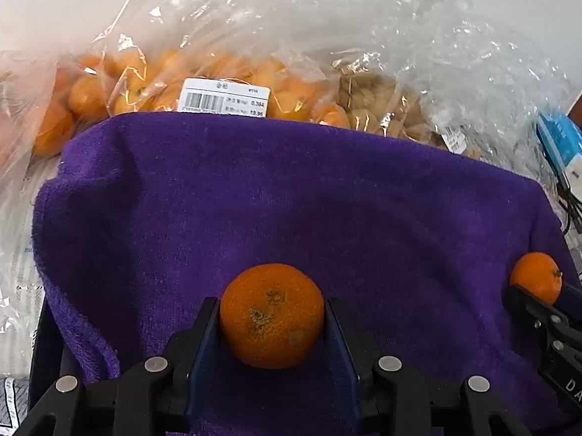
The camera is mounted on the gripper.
### Quick check: the mandarin at (272, 316) wider than 17 mm? Answer yes or no.
yes

### Depth comparison between the mandarin at (272, 316) and the purple towel at (277, 201): which is farther?
the purple towel

